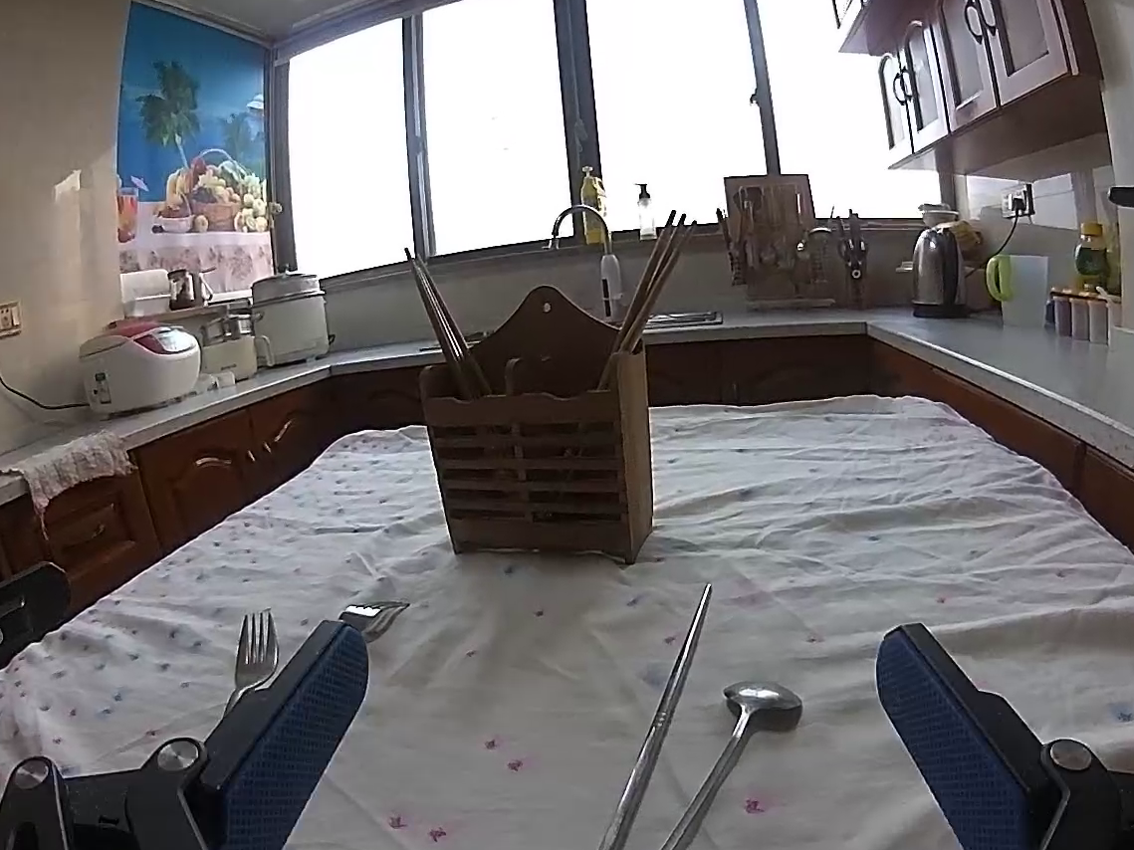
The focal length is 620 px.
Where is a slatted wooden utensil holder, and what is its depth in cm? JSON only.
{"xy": [542, 462], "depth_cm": 40.9}
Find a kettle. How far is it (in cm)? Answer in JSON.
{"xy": [934, 265], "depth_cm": 132.9}
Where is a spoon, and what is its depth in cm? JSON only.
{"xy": [763, 705], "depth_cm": 24.5}
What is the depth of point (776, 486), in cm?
51.2
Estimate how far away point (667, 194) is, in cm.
204.1
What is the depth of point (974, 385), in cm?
75.1
